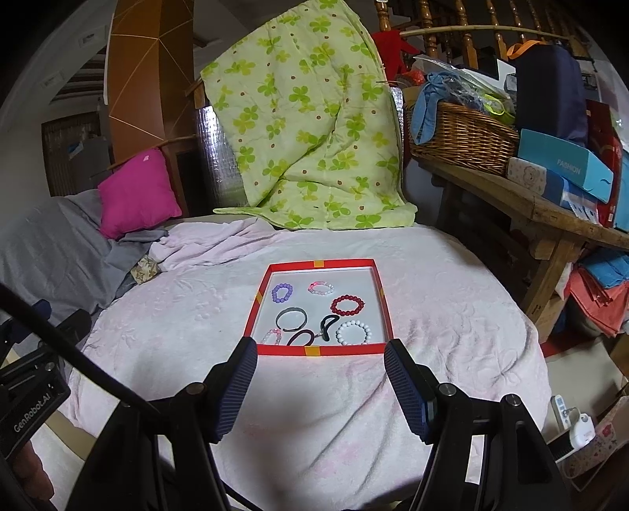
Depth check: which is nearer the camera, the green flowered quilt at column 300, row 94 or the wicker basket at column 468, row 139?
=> wicker basket
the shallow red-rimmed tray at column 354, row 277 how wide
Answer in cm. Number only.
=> 28.2
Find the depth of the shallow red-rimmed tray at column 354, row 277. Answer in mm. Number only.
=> 577
